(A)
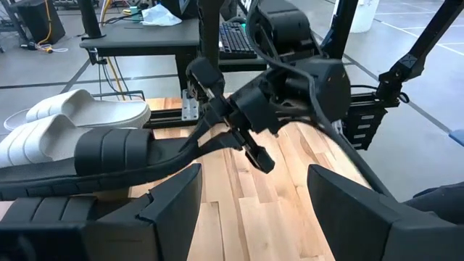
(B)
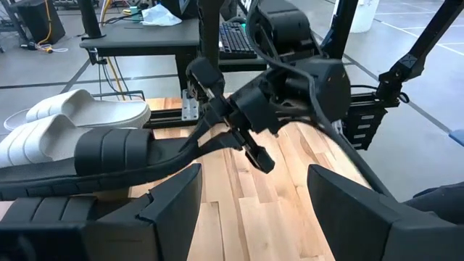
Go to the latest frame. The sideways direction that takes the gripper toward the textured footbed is left.
